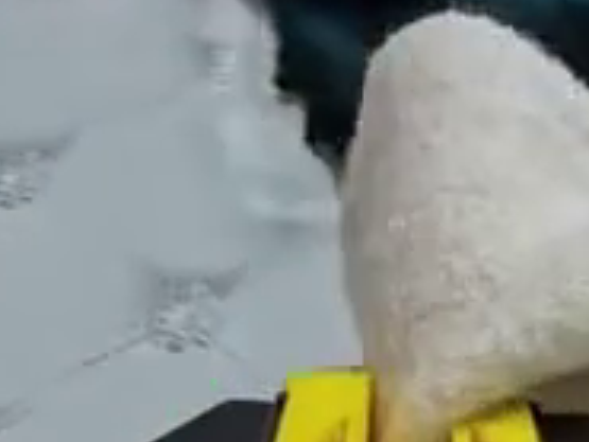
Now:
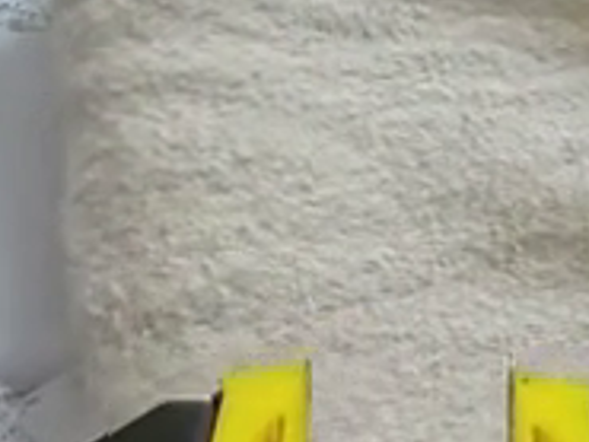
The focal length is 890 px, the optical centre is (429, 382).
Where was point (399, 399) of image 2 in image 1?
out of view
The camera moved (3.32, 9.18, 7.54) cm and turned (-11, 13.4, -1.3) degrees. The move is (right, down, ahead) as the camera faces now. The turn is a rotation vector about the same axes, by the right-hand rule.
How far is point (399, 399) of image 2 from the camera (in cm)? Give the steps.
Same point in image 1: out of view, so can't triangulate
Depth by eye ≈ 21.4 cm
